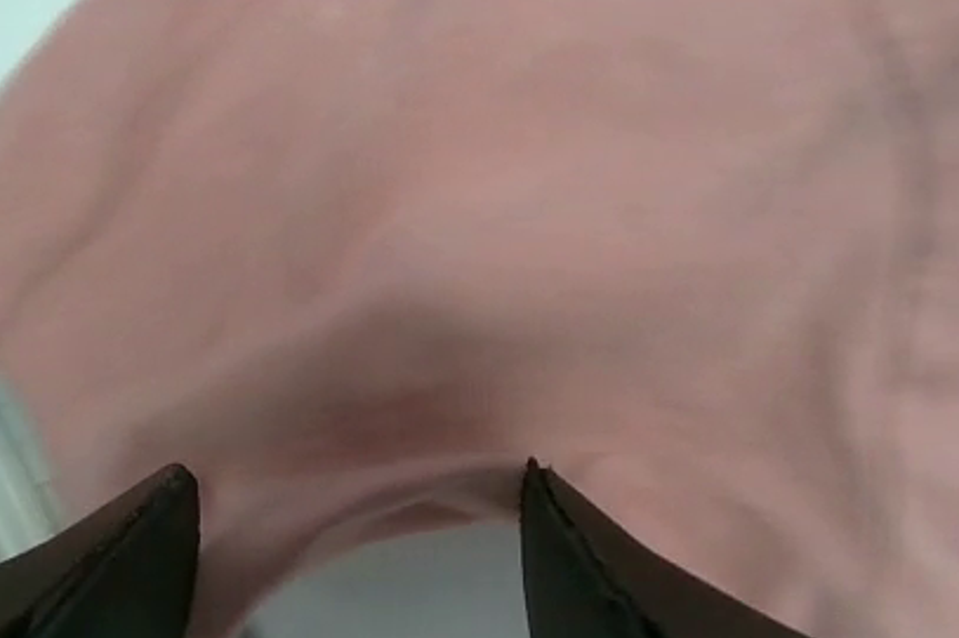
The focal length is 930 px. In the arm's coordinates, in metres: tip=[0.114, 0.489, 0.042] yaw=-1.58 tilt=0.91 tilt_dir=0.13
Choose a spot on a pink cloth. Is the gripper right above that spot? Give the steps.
Pink cloth: at (686, 161)
Going straight down, the gripper lands at: (380, 480)
Offset right in the image: about 0.052 m
Offset up in the image: about 0.055 m
Image right, in the arm's axes = (cos(yaw), sin(yaw)) = (cos(-1.58), sin(-1.58)) = (-0.009, -1.000)
Image up, in the arm's axes = (-sin(yaw), cos(yaw)) = (1.000, -0.009)
Move = offset right * image right + offset up * image up = 0.052 * (-0.009, -1.000) + 0.055 * (1.000, -0.009) = (0.055, -0.052) m
New position = tip + move = (0.114, 0.489) + (0.055, -0.052) = (0.169, 0.437) m
Length of the move = sqrt(0.055^2 + (-0.052)^2) = 0.076 m
Lined up (within 0.02 m)? 0.076 >= 0.02, so no
